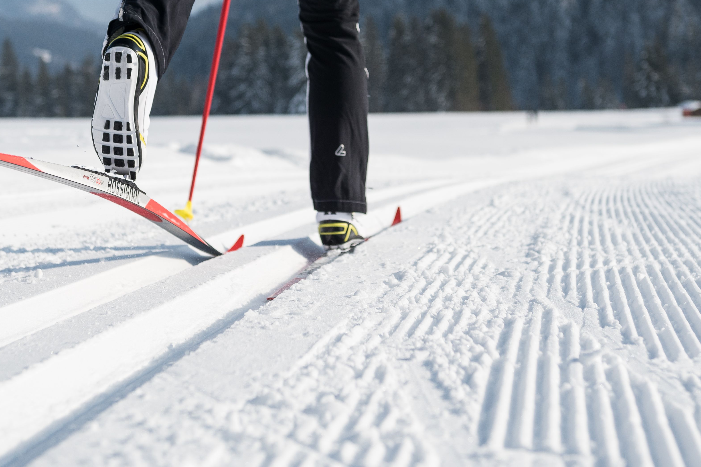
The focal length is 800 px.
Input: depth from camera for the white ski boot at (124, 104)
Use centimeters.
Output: Around 144.7 centimeters.
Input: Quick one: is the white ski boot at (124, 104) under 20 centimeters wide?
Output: Yes.
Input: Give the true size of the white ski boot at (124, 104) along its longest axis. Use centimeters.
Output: Maybe 26.1 centimeters.
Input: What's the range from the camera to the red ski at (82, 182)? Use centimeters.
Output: I'd estimate 140.7 centimeters.
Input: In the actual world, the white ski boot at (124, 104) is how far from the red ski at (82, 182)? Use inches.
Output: About 6.2 inches apart.
